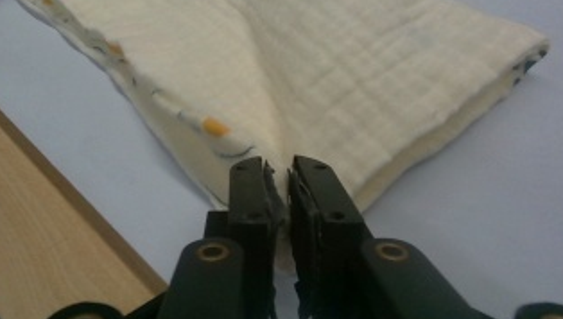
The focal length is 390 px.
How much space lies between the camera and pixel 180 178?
159 mm

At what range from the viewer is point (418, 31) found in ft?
0.538

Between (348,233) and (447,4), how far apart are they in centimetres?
13.7

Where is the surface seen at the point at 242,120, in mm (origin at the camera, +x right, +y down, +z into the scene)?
(-14, -14, 139)

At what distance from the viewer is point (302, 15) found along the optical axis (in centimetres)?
17.6

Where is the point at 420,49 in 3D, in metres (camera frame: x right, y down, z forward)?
(0.052, -0.042, 0.154)

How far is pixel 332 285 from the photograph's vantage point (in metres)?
0.078

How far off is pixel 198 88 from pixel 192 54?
2.6 centimetres

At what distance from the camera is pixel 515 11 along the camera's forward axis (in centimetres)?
18.9

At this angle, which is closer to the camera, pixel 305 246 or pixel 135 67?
pixel 305 246

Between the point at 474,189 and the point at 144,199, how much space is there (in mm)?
125

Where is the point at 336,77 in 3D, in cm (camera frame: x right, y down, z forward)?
(2.0, -3.0, 14.8)

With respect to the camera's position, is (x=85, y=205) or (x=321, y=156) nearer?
(x=321, y=156)

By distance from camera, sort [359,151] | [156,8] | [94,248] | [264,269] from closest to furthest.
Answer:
[264,269] → [359,151] → [94,248] → [156,8]

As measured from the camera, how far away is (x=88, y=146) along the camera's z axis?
6.75 inches

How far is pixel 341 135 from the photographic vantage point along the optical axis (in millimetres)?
131

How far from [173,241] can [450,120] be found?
0.343 feet

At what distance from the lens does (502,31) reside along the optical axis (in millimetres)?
147

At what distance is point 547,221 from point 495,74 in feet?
0.169

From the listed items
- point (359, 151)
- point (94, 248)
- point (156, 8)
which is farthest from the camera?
point (156, 8)

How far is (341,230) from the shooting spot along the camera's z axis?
7.7cm

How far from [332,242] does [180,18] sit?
0.514 ft
